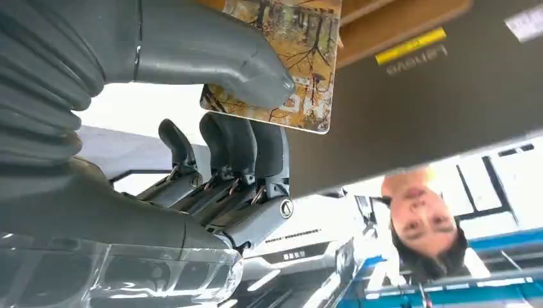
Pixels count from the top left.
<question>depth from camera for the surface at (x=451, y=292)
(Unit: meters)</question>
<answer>3.855 meters.</answer>
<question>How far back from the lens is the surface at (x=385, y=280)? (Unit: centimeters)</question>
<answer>Looks like 486.5 centimeters.</answer>
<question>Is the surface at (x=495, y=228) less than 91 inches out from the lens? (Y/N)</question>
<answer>N</answer>
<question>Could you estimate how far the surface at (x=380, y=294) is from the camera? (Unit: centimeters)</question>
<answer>About 448.6 centimeters.</answer>
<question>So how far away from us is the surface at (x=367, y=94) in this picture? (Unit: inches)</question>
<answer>Close to 12.6 inches.</answer>
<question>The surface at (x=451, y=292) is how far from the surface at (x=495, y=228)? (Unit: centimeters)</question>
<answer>approx 271.9 centimeters</answer>
